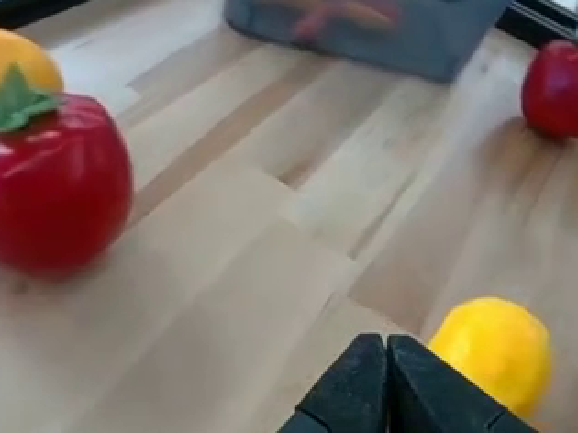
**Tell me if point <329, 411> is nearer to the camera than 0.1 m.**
Yes

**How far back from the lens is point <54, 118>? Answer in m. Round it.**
0.21

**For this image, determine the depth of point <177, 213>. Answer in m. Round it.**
0.28

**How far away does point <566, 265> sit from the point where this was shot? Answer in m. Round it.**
0.32

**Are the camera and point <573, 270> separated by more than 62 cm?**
No

